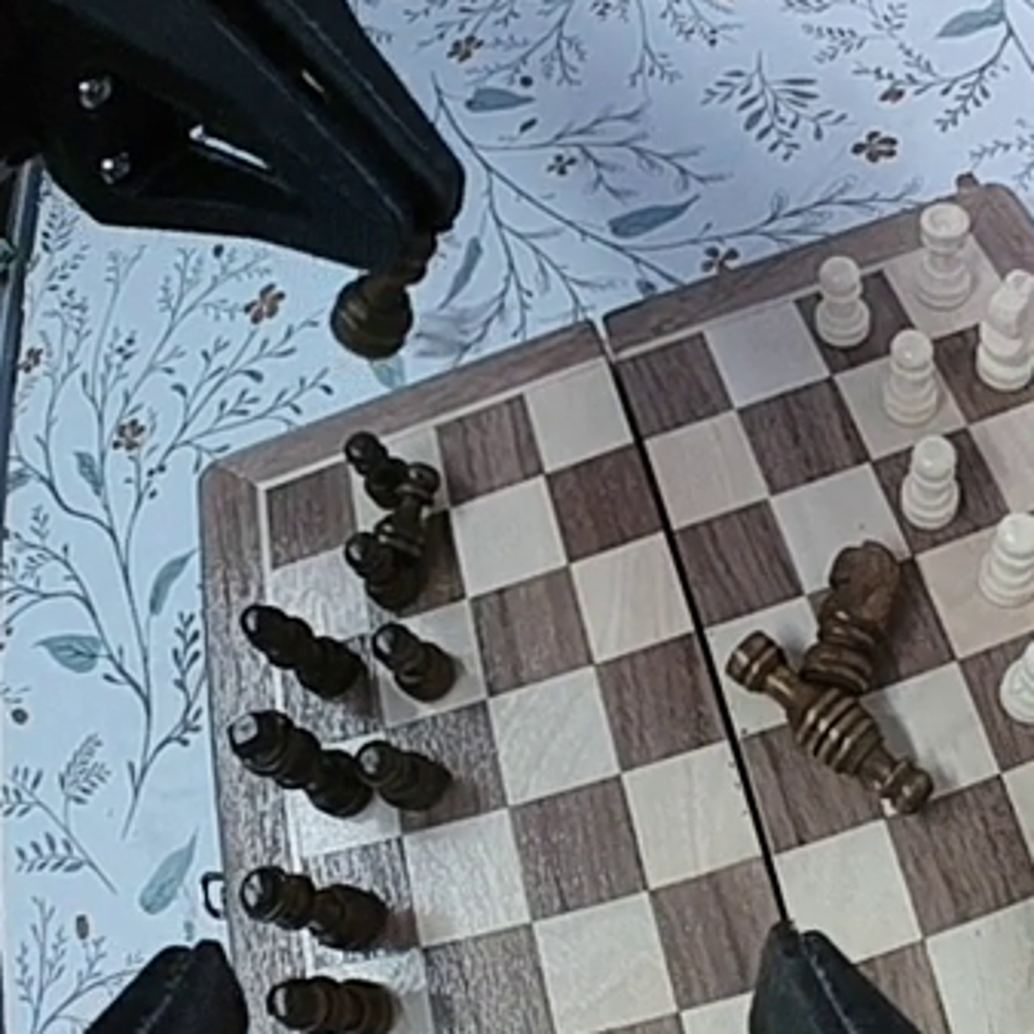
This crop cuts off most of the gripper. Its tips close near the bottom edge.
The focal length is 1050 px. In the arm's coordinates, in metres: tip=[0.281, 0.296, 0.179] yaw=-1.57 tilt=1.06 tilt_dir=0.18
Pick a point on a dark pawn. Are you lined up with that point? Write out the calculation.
Dark pawn: at (405, 778)
Spot straight below the gripper: (692, 1028)
Offset right in the image: about -0.063 m
Offset up in the image: about 0.065 m
Image right, in the arm's axes = (cos(yaw), sin(yaw)) = (cos(-1.57), sin(-1.57)) = (0.001, -1.000)
Image up, in the arm's axes = (-sin(yaw), cos(yaw)) = (1.000, 0.001)
Move = offset right * image right + offset up * image up = -0.063 * (0.001, -1.000) + 0.065 * (1.000, 0.001) = (0.065, 0.063) m
Target = tip + move = (0.281, 0.296) + (0.065, 0.063) = (0.346, 0.359) m
Distance to move = sqrt(0.065^2 + 0.063^2) = 0.091 m
Lined up (within 0.02 m)? 0.091 >= 0.02, so no
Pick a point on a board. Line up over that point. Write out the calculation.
Board: at (659, 487)
Spot straight below the gripper: (692, 1028)
Offset right in the image: about 0.005 m (measured in the arm's xy plane; from this camera angle, the point appears left of the landing spot)
Offset up in the image: about 0.143 m
Image right, in the arm's axes = (cos(yaw), sin(yaw)) = (cos(-1.57), sin(-1.57)) = (0.001, -1.000)
Image up, in the arm's axes = (-sin(yaw), cos(yaw)) = (1.000, 0.001)
Move = offset right * image right + offset up * image up = 0.005 * (0.001, -1.000) + 0.143 * (1.000, 0.001) = (0.143, -0.005) m
Target = tip + move = (0.281, 0.296) + (0.143, -0.005) = (0.424, 0.291) m
Distance to move = sqrt(0.143^2 + (-0.005)^2) = 0.143 m
Lined up to begin with (within 0.02 m)? 0.143 >= 0.02, so no
